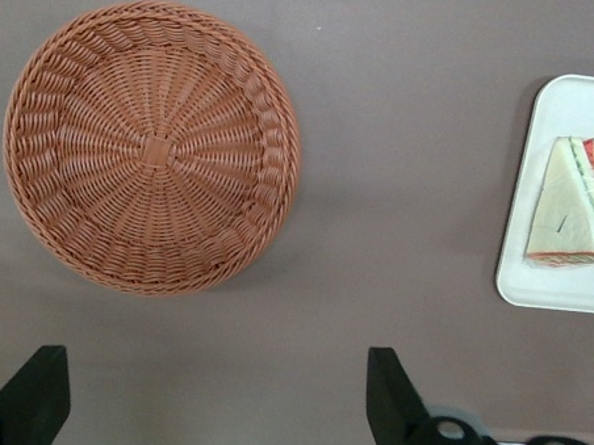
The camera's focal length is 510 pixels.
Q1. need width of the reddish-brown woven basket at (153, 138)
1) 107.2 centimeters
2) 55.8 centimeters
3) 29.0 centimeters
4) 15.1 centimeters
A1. 3

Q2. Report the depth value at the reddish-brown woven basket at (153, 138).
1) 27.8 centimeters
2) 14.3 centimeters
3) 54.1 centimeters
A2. 3

